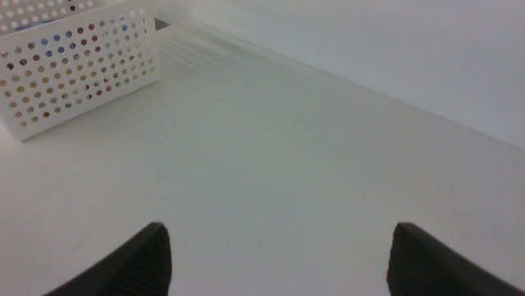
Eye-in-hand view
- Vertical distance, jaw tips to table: 233 millimeters
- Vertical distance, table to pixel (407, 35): 104 millimeters
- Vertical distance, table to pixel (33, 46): 129 millimeters
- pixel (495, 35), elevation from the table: 136 millimeters
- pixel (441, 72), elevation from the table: 67 millimeters
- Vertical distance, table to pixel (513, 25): 154 millimeters
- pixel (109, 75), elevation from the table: 49 millimeters
